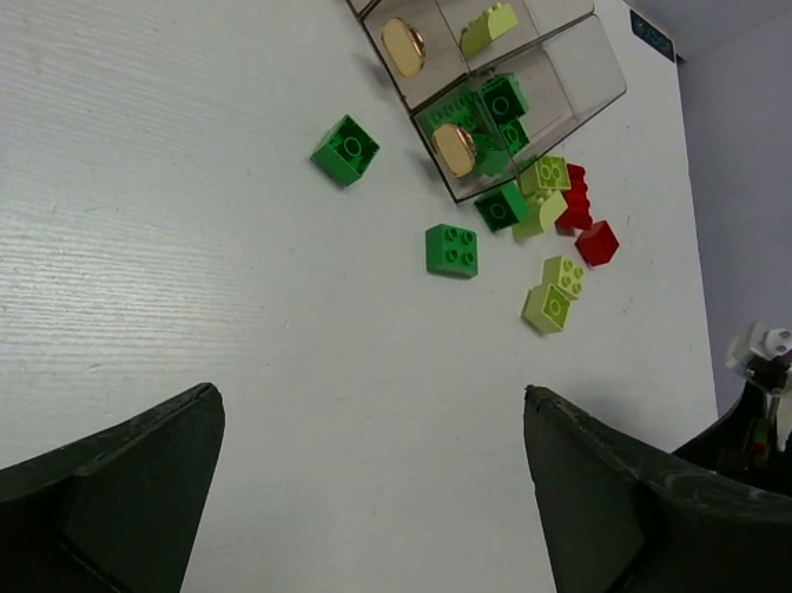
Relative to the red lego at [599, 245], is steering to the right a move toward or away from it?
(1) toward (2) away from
(1)
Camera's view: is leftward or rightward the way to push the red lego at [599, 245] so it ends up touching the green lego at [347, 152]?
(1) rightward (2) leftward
(2)
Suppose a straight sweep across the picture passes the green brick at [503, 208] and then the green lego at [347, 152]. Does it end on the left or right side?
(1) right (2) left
(2)
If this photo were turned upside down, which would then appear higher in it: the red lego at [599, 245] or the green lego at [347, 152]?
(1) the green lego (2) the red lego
(2)
